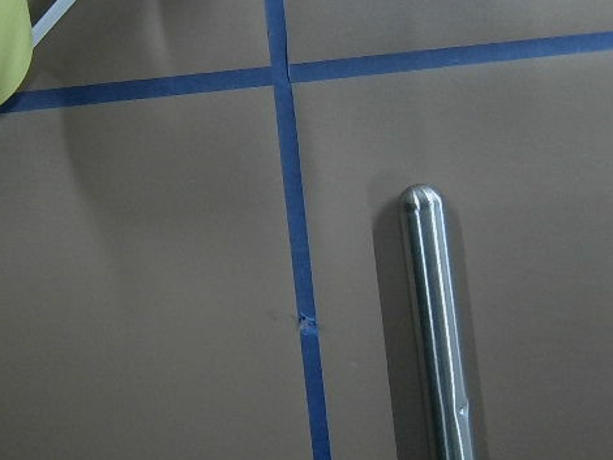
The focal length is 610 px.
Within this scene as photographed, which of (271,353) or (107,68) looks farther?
(271,353)

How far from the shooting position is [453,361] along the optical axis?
32.2 centimetres

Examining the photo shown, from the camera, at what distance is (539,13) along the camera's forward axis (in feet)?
1.047

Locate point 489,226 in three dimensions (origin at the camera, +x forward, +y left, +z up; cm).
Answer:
(33.1, -9.8, 0.2)

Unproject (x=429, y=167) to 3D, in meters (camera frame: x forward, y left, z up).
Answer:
(0.324, -0.065, 0.033)

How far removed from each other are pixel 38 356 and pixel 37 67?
0.150 m

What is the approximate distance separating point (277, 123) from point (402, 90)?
0.222 ft

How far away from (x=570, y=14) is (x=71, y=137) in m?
0.268

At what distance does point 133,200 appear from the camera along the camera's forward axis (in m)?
0.312

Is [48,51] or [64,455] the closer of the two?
[48,51]

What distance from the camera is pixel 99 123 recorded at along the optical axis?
30.5cm

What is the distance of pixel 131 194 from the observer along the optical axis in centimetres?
31.1

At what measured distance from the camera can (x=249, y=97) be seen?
31.1cm

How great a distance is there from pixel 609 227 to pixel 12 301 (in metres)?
0.322

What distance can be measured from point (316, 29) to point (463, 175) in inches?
4.31

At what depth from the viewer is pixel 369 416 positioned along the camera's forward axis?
33.9 cm

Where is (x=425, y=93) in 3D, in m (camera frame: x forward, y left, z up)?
(0.319, -0.063, 0.072)

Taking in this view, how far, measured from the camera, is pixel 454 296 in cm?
32.3

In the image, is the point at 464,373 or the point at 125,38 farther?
the point at 464,373

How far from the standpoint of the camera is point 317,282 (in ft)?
1.071

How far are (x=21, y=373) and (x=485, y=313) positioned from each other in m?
0.251
